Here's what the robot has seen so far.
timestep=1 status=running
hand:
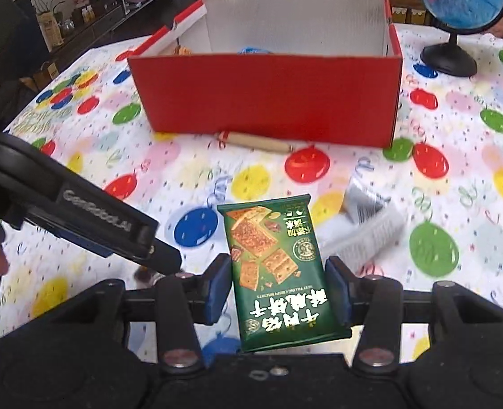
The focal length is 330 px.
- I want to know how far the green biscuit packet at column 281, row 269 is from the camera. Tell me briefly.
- Around 13.8 centimetres.
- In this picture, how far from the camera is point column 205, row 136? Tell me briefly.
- Depth: 36.7 centimetres.
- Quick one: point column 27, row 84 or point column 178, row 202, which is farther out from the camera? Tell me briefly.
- Probably point column 27, row 84.
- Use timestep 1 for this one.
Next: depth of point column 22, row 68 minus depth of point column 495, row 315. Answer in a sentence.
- Depth difference is 171.9 centimetres.
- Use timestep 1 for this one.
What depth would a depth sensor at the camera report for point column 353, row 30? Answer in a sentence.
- Point column 353, row 30 sits about 40.5 centimetres away.
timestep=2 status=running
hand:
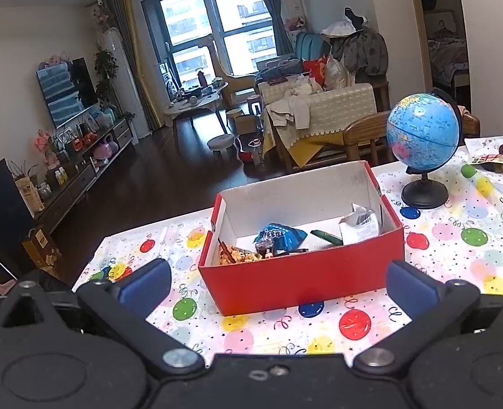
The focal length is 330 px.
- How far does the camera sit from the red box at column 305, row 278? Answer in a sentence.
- I'd say 41.9 centimetres.
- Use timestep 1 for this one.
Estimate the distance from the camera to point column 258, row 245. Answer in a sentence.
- I'd estimate 14.5 centimetres.
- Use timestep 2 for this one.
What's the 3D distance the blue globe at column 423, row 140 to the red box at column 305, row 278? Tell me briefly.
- Roughly 28.5 centimetres.
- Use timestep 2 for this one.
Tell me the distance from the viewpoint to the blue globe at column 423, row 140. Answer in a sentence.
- That's 46.7 centimetres.
